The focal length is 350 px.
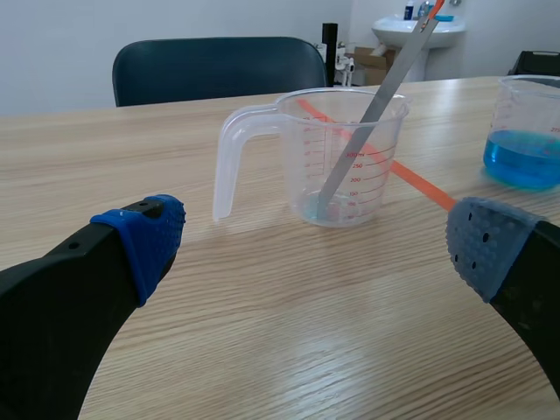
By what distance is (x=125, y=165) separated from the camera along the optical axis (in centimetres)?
35.2

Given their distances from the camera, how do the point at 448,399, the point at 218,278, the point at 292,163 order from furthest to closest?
the point at 292,163 → the point at 218,278 → the point at 448,399

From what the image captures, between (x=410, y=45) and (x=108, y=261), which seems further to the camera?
(x=410, y=45)

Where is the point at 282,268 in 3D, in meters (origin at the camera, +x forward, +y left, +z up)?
(0.225, 0.000, -0.034)

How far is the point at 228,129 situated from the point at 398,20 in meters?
2.40

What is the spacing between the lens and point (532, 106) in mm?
285

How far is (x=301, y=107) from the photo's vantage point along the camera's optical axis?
27.6 cm

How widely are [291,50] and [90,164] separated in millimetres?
526

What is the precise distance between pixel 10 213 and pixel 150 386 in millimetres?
213

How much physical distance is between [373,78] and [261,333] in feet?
8.11

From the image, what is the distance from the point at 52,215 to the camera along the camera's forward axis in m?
0.27

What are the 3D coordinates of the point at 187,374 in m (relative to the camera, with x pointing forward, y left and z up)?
(0.160, 0.045, -0.074)

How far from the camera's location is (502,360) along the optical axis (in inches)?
6.67

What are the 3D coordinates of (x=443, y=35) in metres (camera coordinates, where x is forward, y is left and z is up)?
(1.940, -0.913, 1.030)

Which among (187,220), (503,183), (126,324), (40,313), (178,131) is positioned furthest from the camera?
(178,131)

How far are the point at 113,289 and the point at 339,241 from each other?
0.18 meters

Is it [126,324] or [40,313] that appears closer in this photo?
[40,313]

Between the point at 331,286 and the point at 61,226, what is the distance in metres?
0.21

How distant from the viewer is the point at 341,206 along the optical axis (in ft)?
0.79

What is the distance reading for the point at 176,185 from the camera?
31.7 cm

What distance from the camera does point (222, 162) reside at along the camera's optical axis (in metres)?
0.24

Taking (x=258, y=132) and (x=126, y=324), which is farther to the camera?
(x=258, y=132)

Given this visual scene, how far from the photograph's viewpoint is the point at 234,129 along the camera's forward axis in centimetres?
23.5
